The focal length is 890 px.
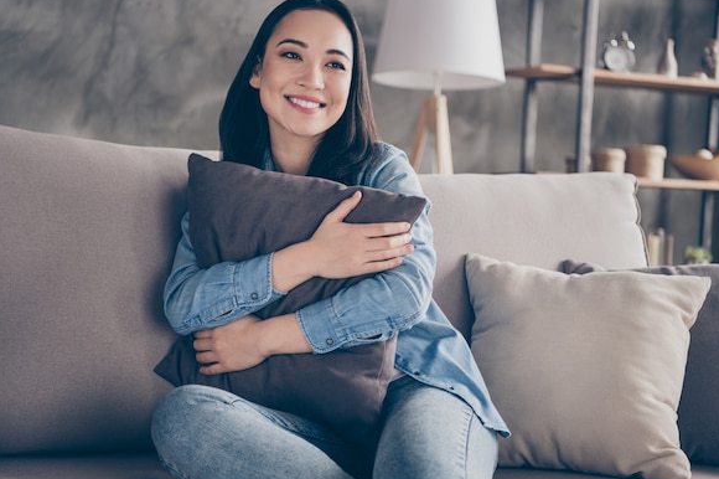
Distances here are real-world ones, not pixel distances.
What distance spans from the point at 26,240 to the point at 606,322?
100cm

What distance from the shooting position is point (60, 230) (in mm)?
1500

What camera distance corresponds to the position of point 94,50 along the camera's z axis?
3.34 meters

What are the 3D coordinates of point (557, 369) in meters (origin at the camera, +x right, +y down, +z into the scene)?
(0.34, 0.22, 1.53)

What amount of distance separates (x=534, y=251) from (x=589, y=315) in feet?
0.87

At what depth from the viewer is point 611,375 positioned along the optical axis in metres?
1.52

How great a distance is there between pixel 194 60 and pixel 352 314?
2317mm

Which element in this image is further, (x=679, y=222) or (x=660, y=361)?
(x=679, y=222)

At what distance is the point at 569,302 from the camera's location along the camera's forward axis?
1.60 m

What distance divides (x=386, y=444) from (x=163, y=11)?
256cm

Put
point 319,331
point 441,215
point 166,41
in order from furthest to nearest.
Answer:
point 166,41
point 441,215
point 319,331

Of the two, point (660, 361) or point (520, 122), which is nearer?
point (660, 361)

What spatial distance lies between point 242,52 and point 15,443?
234 centimetres

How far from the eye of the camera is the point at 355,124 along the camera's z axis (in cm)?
168

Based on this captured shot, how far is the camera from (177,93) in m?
3.46

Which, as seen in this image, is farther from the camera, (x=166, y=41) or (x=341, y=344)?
(x=166, y=41)

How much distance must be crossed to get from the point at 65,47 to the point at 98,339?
6.98 ft

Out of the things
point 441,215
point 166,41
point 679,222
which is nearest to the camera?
point 441,215

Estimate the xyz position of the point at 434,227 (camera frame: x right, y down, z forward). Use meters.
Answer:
(0.15, -0.02, 1.75)

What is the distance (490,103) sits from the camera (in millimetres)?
3857

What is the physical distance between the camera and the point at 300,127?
5.32 feet

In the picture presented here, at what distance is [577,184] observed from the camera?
192 cm

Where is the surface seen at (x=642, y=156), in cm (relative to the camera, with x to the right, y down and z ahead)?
(112, -33, 350)
